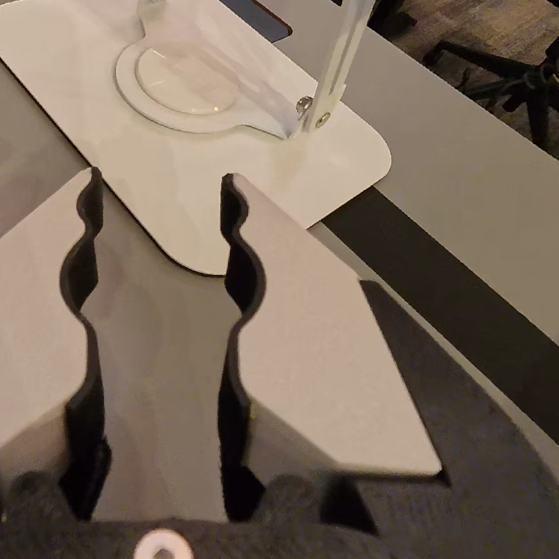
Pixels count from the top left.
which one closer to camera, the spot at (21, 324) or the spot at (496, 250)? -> The spot at (21, 324)
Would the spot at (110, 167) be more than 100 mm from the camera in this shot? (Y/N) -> Y
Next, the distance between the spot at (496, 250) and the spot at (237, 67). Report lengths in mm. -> 179 mm
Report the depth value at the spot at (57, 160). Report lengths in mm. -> 226 mm
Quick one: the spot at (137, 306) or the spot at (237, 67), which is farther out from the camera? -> The spot at (237, 67)
